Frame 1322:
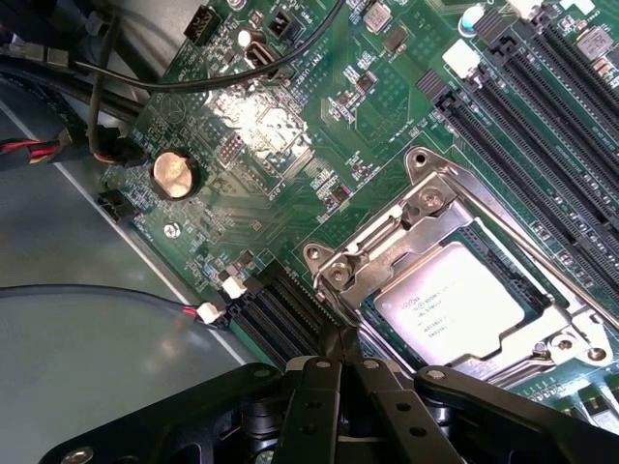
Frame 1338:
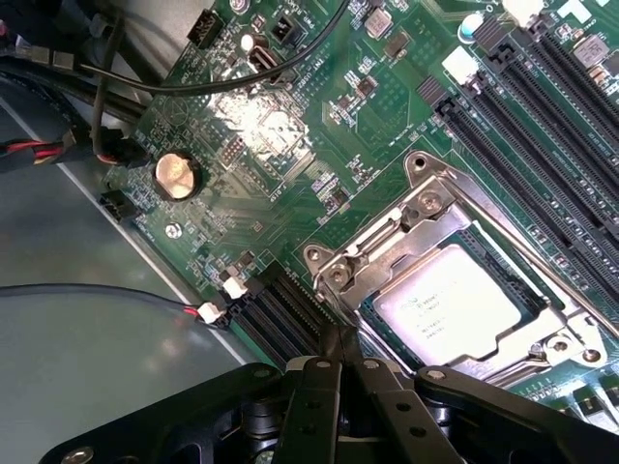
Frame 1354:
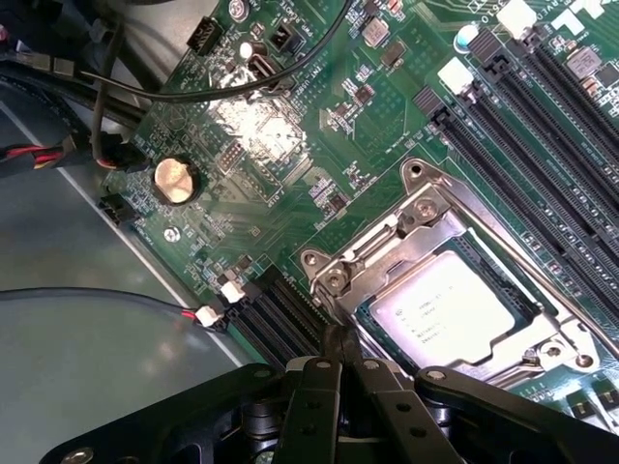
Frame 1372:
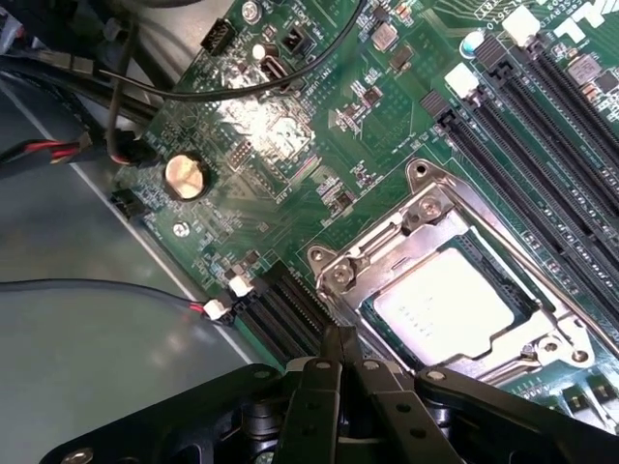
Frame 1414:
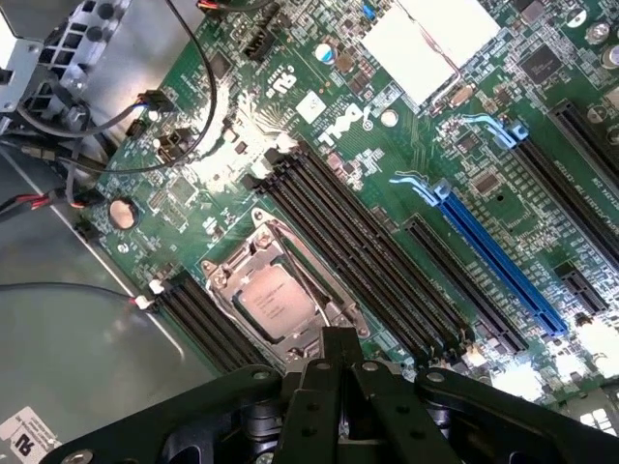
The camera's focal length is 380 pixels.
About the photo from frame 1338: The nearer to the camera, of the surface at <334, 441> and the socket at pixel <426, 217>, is the surface at <334, 441>.
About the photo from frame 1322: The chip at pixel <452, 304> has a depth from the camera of 0.14m.
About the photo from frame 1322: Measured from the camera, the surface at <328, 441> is 0.07m away.
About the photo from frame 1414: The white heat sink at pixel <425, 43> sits 0.17m from the camera.
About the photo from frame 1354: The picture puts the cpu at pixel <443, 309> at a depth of 0.14m.
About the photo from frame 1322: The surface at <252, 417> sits 0.10m from the camera.
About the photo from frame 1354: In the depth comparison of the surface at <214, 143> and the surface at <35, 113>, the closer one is the surface at <214, 143>.
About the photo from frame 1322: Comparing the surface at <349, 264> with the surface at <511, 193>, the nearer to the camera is the surface at <511, 193>.
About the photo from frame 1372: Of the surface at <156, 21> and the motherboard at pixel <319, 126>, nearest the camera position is the motherboard at pixel <319, 126>.
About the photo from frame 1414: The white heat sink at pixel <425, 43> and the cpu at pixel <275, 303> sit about 0.16m from each other.
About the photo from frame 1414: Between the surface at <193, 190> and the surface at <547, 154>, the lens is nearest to the surface at <547, 154>.
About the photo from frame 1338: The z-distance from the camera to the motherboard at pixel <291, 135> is 0.15m.
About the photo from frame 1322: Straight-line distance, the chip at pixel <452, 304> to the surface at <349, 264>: 0.04m.
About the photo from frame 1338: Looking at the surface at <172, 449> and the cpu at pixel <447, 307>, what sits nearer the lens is the surface at <172, 449>.
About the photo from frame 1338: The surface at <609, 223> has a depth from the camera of 0.12m.
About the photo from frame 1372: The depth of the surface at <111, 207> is 0.19m.
